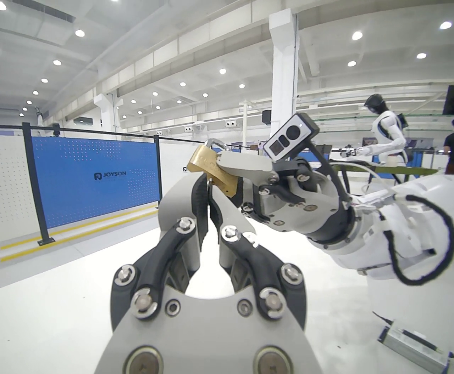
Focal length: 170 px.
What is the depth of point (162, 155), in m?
2.712
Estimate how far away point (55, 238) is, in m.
1.625
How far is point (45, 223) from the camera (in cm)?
159.2
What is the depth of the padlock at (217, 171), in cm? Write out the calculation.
Actual size: about 4.6 cm
Opposite edges: (192, 154), (237, 184)
Size in pixels = sqrt((237 - 192)^2 + (184 - 154)^2) = 54 px
Depth = focal length * actual size / size in pixels = 170 * 4.6 / 54 = 14.5 cm
